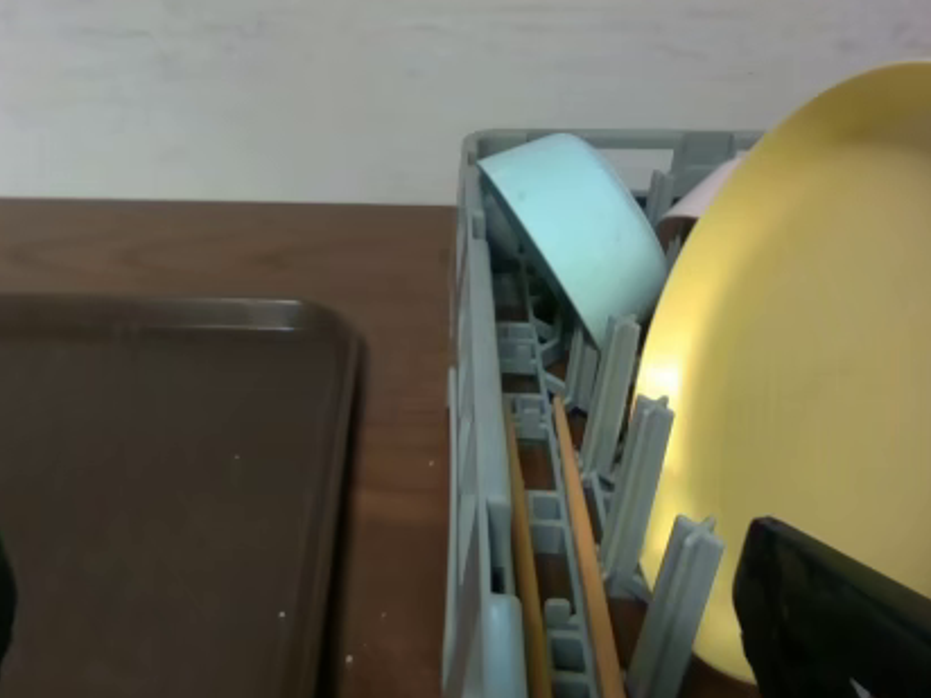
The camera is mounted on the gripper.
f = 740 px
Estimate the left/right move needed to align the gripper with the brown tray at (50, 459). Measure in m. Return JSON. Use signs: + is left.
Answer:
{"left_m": 0.150}
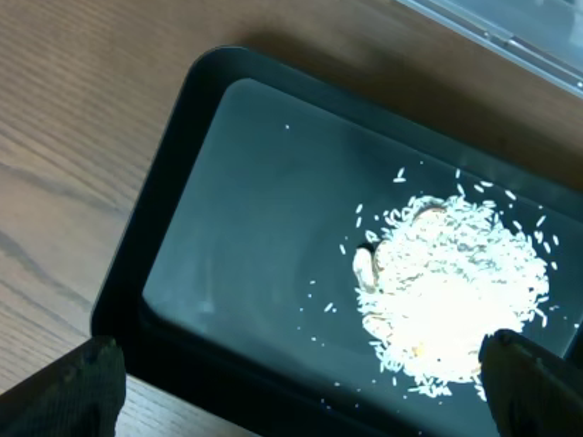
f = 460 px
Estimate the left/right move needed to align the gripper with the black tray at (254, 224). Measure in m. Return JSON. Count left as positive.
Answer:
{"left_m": 0.026}
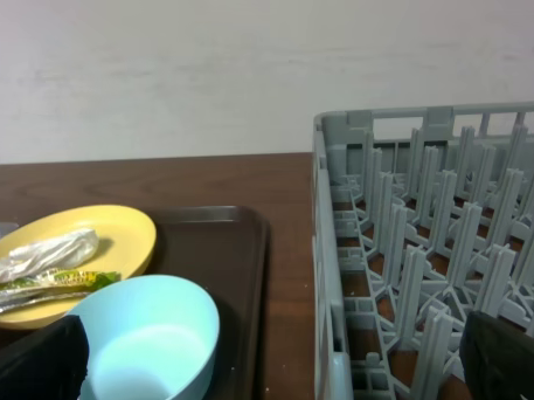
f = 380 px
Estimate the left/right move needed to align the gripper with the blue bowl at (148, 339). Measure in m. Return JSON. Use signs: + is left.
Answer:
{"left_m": 0.092}
